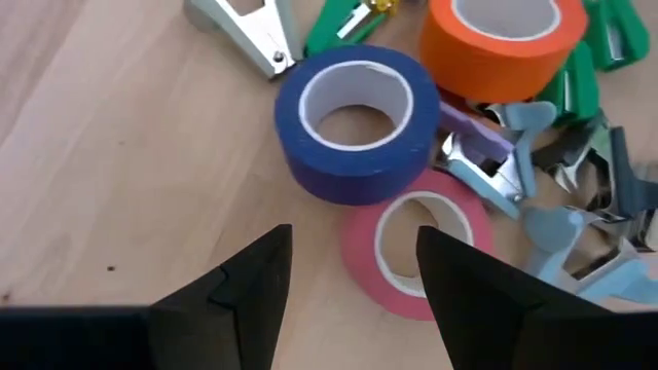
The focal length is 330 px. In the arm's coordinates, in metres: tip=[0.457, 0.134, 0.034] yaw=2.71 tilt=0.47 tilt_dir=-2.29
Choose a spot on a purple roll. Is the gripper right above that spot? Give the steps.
Purple roll: pixel (358, 117)
Where the gripper would land: (345, 238)
Offset right in the picture ≈ 0.010 m
Offset up in the picture ≈ 0.054 m
Picture right, in the arm's axes = (cos(yaw), sin(yaw)) = (cos(2.71), sin(2.71)) = (-0.908, 0.418)
Picture up, in the arm's axes = (-sin(yaw), cos(yaw)) = (-0.418, -0.908)
Move = offset right × picture right + offset up × picture up = 0.010 × (-0.908, 0.418) + 0.054 × (-0.418, -0.908) = (-0.032, -0.045) m
Target = tip + move = (0.457, 0.134) + (-0.032, -0.045) = (0.425, 0.089) m
Length of the move = √((-0.032)² + (-0.045)²) = 0.055 m
Lined up (within 0.02 m)? 0.055 ≥ 0.02, so no
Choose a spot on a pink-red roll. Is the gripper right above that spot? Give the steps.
Pink-red roll: pixel (362, 254)
Where the gripper would land: (345, 238)
Offset right in the picture ≈ 0.006 m
Offset up in the picture ≈ -0.007 m
Picture right, in the arm's axes = (cos(yaw), sin(yaw)) = (cos(2.71), sin(2.71)) = (-0.908, 0.418)
Picture up, in the arm's axes = (-sin(yaw), cos(yaw)) = (-0.418, -0.908)
Move = offset right × picture right + offset up × picture up = 0.006 × (-0.908, 0.418) + (-0.007) × (-0.418, -0.908) = (-0.003, 0.009) m
Target = tip + move = (0.457, 0.134) + (-0.003, 0.009) = (0.454, 0.143) m
Length of the move = √((-0.003)² + 0.009²) = 0.009 m
Lined up (within 0.02 m)? 0.009 < 0.02, so yes
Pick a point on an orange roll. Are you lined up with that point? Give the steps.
Orange roll: pixel (505, 41)
Where the gripper would land: (345, 238)
Offset right in the picture ≈ 0.056 m
Offset up in the picture ≈ 0.073 m
Picture right, in the arm's axes = (cos(yaw), sin(yaw)) = (cos(2.71), sin(2.71)) = (-0.908, 0.418)
Picture up, in the arm's axes = (-sin(yaw), cos(yaw)) = (-0.418, -0.908)
Move = offset right × picture right + offset up × picture up = 0.056 × (-0.908, 0.418) + 0.073 × (-0.418, -0.908) = (-0.081, -0.043) m
Target = tip + move = (0.457, 0.134) + (-0.081, -0.043) = (0.376, 0.091) m
Length of the move = √((-0.081)² + (-0.043)²) = 0.092 m
Lined up (within 0.02 m)? 0.092 ≥ 0.02, so no
